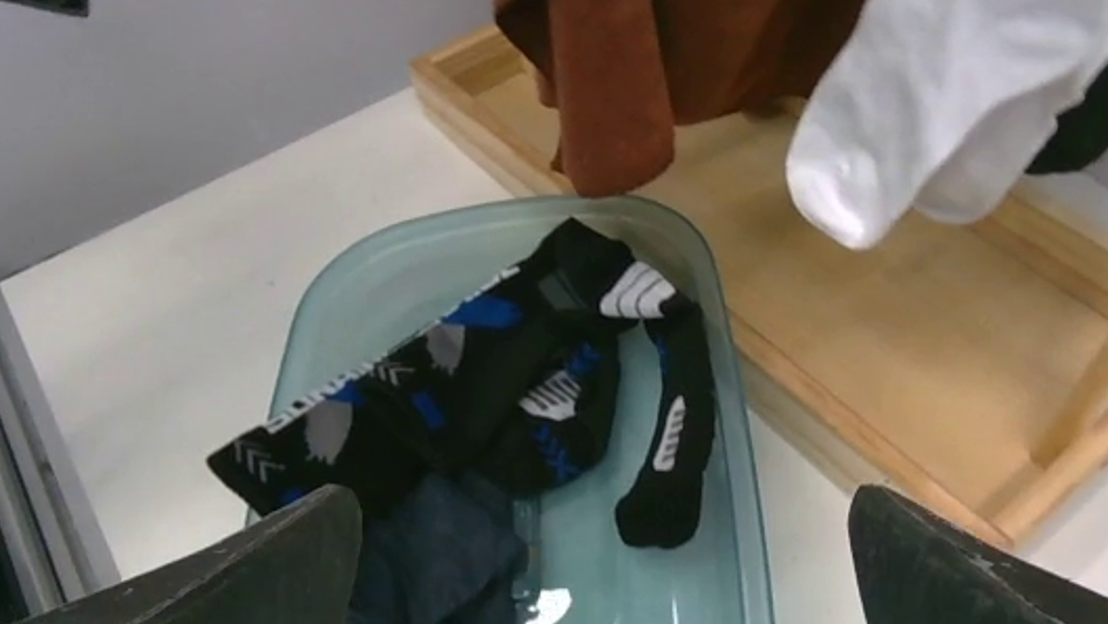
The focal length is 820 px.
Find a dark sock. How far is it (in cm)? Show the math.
Position in the image: (556, 434)
Edges: (508, 490), (618, 362)
Size in the image = sqrt((618 - 508)**2 + (490 - 362)**2) = 169 px
Physical size ~ 10.5 cm
Distance from the camera = focal length * physical size / size in the image = 820 * 10.5 / 169 = 50.9 cm
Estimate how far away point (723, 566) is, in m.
0.38
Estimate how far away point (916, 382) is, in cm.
51.3
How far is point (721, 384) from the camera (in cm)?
41.7
